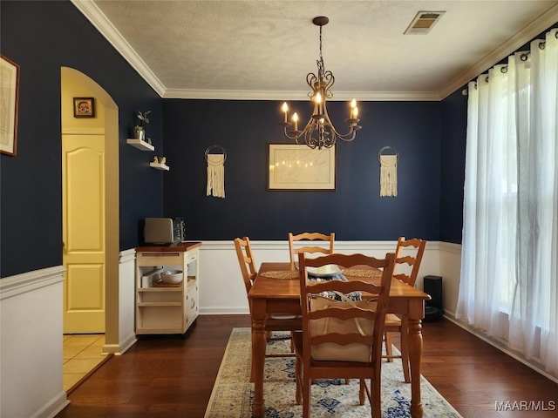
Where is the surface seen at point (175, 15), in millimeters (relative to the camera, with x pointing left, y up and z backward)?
(776, 1457, -2643)

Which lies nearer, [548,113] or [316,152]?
[548,113]

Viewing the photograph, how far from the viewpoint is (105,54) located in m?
2.87

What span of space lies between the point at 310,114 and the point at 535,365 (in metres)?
3.36

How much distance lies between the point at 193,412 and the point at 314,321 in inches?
39.6

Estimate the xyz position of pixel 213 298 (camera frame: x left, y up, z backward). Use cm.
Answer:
(82, -111, -436)

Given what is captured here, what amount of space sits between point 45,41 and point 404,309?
105 inches

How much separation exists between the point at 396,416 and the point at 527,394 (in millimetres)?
1012

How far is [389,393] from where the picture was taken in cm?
240

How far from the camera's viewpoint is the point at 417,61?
350 cm

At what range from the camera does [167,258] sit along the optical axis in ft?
11.4

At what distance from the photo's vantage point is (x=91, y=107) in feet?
11.5

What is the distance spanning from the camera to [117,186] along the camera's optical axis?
310 cm

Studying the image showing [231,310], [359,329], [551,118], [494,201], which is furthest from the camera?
[231,310]

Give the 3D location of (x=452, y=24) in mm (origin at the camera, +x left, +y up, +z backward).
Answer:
(-1371, 1460, -2787)

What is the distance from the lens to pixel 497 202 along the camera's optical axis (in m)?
3.13

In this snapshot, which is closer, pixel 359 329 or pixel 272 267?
pixel 359 329

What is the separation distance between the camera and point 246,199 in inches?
174

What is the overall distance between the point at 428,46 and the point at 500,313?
2.46 meters

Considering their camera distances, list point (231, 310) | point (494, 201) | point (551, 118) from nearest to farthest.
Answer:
point (551, 118)
point (494, 201)
point (231, 310)

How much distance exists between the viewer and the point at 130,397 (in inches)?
92.4

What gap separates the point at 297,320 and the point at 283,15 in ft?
7.36

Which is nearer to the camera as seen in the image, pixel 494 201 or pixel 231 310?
pixel 494 201
